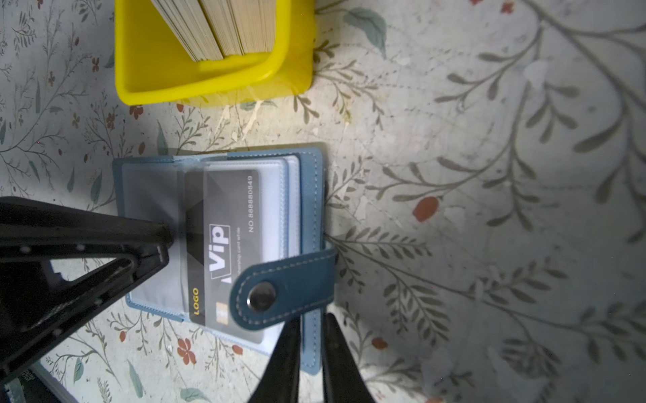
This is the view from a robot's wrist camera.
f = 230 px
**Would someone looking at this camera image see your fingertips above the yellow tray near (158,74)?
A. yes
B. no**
B

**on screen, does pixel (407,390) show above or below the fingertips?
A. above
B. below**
B

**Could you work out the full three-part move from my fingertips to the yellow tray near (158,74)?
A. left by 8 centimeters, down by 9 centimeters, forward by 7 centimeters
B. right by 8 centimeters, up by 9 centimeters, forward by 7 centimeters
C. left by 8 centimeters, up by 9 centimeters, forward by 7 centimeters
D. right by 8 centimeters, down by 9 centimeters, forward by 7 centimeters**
C

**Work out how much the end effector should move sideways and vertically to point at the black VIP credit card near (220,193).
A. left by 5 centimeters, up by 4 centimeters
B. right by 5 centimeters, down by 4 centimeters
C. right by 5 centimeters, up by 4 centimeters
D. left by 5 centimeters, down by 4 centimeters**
A

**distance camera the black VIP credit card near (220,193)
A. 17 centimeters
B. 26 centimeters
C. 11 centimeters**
C

